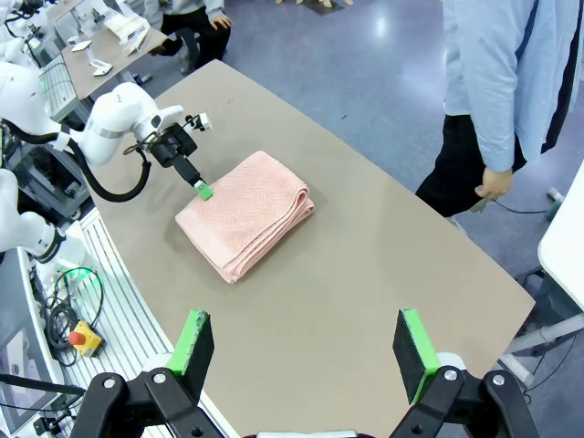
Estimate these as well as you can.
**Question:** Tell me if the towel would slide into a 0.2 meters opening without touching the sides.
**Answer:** No

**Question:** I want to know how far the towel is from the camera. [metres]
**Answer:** About 0.672 meters from the camera.

